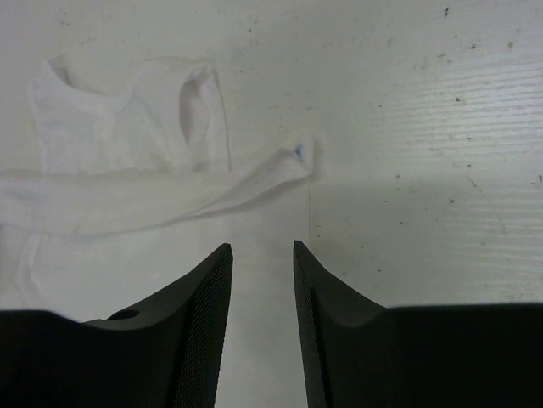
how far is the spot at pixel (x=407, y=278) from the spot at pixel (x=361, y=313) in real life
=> ~10.9 cm
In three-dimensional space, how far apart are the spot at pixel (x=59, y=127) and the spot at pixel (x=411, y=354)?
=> ~31.3 cm
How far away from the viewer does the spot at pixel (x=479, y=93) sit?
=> ~14.9 cm
